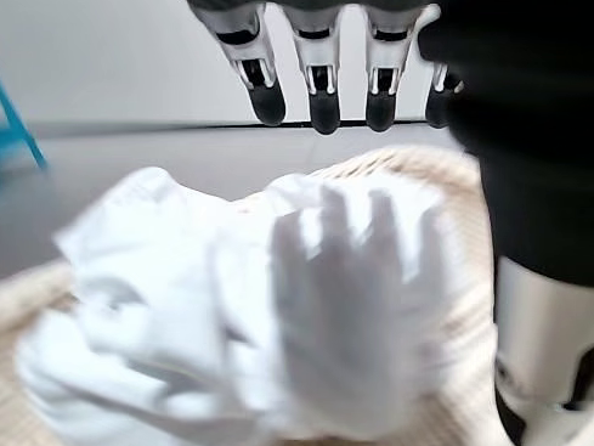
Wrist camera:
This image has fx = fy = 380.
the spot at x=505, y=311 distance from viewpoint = 0.070 m
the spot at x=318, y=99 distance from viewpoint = 0.167 m
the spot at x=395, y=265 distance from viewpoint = 0.173 m
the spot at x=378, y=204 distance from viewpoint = 0.192 m
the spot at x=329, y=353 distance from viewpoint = 0.163 m
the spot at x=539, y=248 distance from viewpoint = 0.058 m
